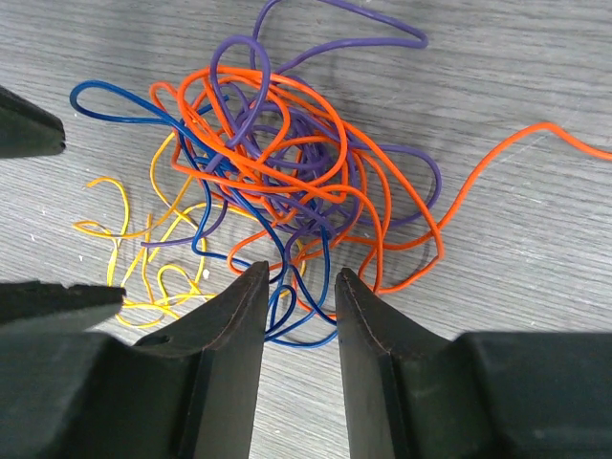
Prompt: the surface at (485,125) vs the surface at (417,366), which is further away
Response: the surface at (485,125)

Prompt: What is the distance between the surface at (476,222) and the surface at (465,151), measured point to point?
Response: 26mm

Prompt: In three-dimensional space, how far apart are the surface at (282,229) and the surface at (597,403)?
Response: 126mm

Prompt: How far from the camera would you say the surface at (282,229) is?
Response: 152mm

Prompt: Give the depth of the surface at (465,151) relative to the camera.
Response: 127mm

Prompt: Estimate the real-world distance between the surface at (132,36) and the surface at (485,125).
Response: 141mm

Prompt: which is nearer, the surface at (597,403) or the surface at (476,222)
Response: the surface at (597,403)

